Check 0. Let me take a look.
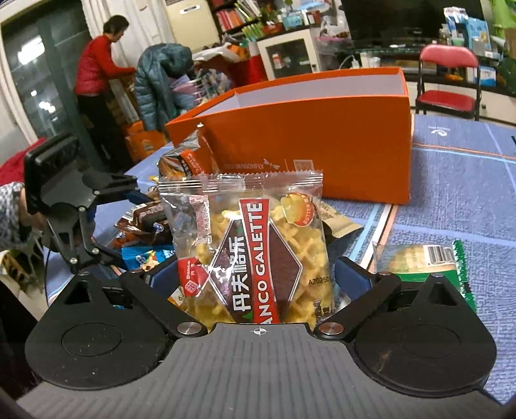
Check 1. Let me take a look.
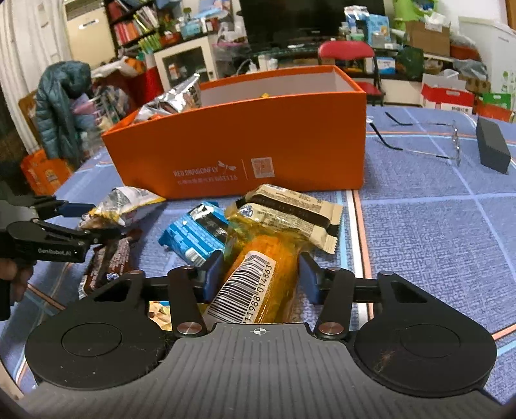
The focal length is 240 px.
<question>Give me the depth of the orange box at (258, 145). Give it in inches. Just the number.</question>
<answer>8.8</answer>
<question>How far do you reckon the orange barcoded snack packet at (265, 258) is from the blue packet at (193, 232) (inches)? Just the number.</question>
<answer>3.2</answer>
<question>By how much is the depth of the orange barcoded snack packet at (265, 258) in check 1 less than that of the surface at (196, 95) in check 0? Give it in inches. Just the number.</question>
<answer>49.1</answer>
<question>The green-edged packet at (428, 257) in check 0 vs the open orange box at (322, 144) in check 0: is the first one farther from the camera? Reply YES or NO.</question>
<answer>NO</answer>
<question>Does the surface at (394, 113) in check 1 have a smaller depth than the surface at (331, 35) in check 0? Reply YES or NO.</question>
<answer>YES</answer>
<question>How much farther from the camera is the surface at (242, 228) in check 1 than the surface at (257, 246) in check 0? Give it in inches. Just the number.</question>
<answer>2.8</answer>
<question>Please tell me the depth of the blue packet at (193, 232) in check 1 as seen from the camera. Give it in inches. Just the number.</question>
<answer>7.9</answer>
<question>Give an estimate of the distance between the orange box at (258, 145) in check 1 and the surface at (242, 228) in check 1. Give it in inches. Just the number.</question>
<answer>3.3</answer>
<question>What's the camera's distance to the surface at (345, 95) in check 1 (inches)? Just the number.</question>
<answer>7.1</answer>
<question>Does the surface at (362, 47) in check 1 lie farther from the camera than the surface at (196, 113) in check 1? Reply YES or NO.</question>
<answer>YES</answer>
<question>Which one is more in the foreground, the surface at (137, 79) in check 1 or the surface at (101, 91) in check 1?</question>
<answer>surface at (101, 91) in check 1</answer>
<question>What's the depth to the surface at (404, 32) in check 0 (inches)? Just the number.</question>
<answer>43.1</answer>
